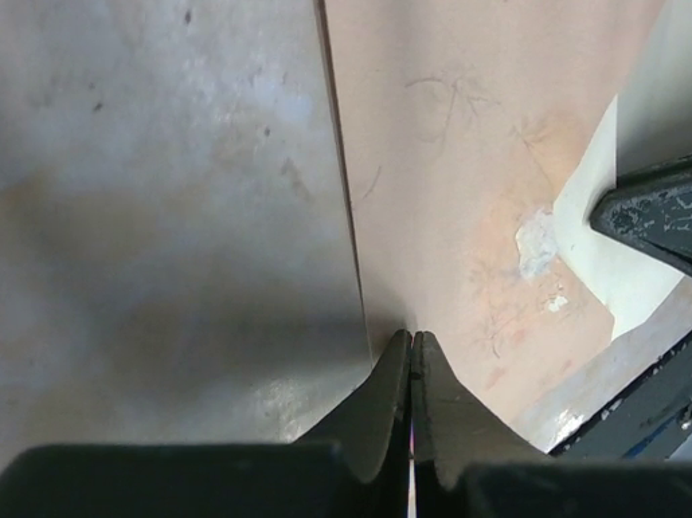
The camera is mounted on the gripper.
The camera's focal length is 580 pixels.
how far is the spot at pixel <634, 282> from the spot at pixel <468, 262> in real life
10.7 cm.
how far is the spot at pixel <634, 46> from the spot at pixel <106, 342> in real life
15.1 cm.
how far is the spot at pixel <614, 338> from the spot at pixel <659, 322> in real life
4.9 cm.
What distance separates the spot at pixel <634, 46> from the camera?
15.5 cm.
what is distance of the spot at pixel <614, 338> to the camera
23.6 cm.
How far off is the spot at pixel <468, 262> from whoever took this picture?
15.2 cm.
